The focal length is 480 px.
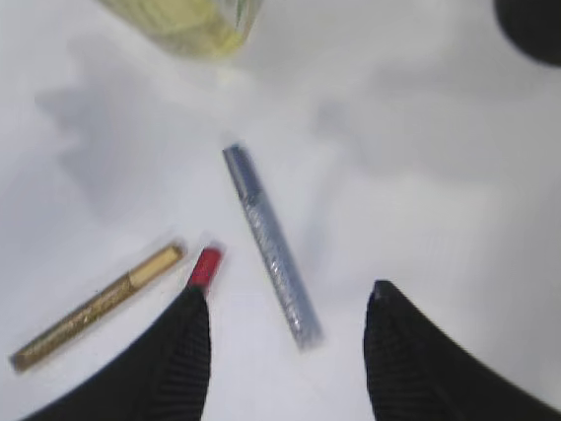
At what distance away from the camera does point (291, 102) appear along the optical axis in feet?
0.966

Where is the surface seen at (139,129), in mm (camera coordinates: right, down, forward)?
(-89, -51, 308)

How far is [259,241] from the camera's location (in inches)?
11.34

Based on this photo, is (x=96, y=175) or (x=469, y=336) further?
(x=96, y=175)

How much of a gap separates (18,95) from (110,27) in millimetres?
76

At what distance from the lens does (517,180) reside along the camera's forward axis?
276 mm

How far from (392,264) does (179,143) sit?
0.493 ft

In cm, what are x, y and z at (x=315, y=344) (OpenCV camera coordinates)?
(2.1, 8.0, 29.2)

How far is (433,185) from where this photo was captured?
0.926 feet

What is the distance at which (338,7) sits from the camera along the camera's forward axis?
0.959 ft

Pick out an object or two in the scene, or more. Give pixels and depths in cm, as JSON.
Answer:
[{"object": "silver glue pen", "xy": [269, 244], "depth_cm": 28.6}, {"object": "counter", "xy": [445, 214], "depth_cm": 28.1}]

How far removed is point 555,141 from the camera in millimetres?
274

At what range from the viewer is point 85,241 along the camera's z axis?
31.1cm

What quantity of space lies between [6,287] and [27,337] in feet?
0.115

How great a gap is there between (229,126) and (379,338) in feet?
0.711

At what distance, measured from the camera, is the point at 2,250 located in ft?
1.047
